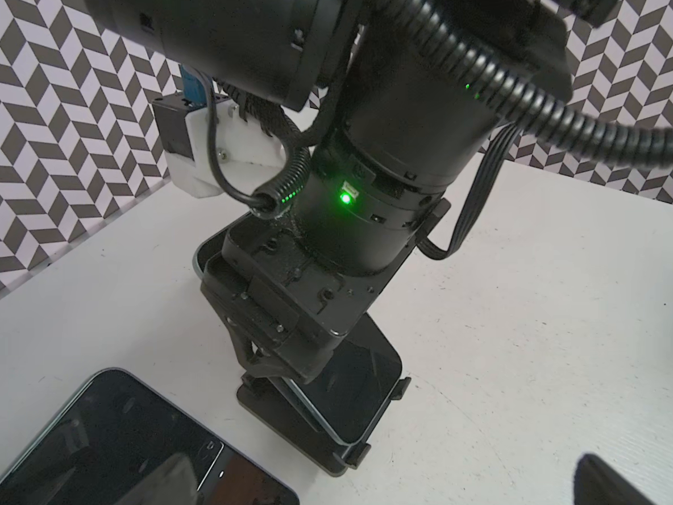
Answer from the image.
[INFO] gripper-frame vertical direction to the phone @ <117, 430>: Down.
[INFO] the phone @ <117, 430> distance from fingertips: 16 centimeters.
